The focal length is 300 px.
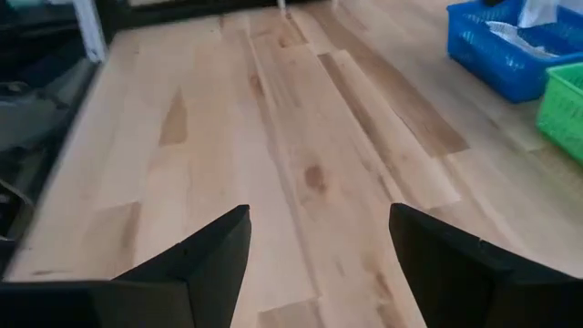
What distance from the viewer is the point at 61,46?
0.528 metres

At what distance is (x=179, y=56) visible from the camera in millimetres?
452

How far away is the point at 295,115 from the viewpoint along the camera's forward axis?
0.333 metres

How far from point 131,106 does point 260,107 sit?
0.166 m

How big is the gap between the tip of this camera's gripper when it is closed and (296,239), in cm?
12.5

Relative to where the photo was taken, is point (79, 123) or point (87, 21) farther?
point (87, 21)

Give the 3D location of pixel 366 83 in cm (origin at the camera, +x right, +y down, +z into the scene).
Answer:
(8.6, -10.0, 36.6)

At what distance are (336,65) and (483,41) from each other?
0.170 meters

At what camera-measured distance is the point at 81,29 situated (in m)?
0.514

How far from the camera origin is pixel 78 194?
10.76 inches

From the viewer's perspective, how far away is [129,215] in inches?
9.96

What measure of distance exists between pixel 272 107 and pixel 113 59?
0.301 metres

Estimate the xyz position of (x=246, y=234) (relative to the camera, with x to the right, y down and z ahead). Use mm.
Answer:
(-17, 23, 96)

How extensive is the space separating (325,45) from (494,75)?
227 millimetres

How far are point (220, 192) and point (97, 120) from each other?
209 mm

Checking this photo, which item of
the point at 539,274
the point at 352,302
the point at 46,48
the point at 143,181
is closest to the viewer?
the point at 539,274

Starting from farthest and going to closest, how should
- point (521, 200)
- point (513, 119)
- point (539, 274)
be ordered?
point (513, 119) > point (521, 200) > point (539, 274)

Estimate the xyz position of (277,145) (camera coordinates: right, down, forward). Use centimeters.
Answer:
(-2.0, -1.9, 30.1)

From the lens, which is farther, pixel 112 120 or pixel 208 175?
pixel 112 120

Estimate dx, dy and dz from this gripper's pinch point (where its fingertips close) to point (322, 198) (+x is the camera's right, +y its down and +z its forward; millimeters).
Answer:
(10, 11, 143)

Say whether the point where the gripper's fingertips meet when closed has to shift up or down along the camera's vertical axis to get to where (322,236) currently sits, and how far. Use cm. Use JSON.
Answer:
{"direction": "down", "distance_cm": 3.7}

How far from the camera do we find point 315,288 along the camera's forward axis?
0.201 m

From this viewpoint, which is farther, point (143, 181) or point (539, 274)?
point (143, 181)

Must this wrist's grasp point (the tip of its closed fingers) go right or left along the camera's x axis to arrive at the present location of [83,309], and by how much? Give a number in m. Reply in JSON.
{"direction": "left", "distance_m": 0.036}

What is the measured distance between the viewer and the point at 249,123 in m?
0.328

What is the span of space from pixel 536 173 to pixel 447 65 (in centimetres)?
18.8

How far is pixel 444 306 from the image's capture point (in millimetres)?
74
